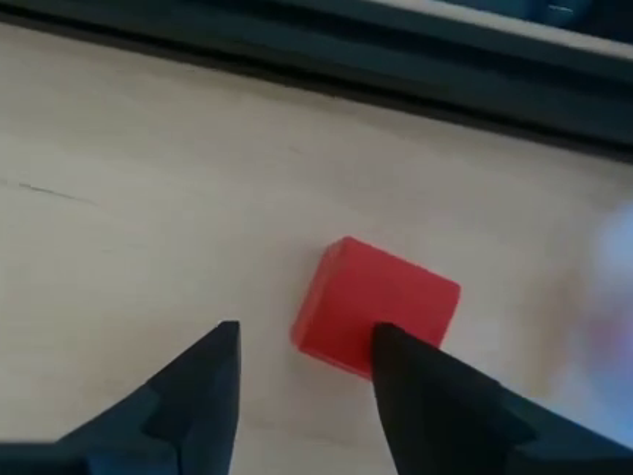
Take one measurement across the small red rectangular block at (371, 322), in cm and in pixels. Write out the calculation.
Real span ≈ 3.0 cm
Endpoints: (351, 372), (399, 258)
Span in pixels = sqrt((399 - 351)^2 + (372 - 258)^2) = 124 px
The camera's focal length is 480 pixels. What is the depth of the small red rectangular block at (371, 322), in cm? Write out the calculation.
Depth = focal length * real span / span in pixels = 480 * 3.0 / 124 = 11.6 cm
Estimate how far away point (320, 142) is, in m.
0.14
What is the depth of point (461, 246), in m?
0.14
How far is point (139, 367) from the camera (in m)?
0.14
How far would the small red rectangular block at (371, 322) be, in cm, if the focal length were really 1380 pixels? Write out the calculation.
Depth = focal length * real span / span in pixels = 1380 * 3.0 / 124 = 33.4 cm
